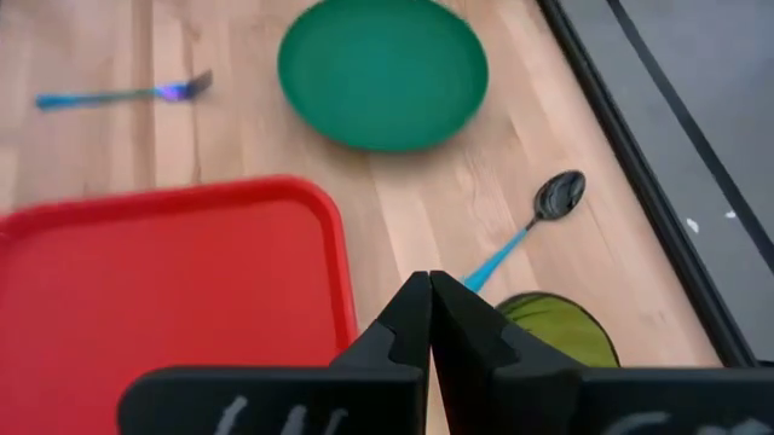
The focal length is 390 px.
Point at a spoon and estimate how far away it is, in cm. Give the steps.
Location: (182, 91)
Edge pixels: (39, 107), (210, 84)
Apparent span = √((210 - 39)² + (107 - 84)²) = 173 px
Real span ≈ 18.8 cm
Distance from the camera = focal length × real span / apparent span = 390 × 18.8 / 173 = 42.4 cm
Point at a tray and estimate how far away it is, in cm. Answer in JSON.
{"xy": [157, 279], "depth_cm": 37.6}
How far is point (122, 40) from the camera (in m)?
0.482
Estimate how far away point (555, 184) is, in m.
0.422
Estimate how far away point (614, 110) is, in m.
0.478
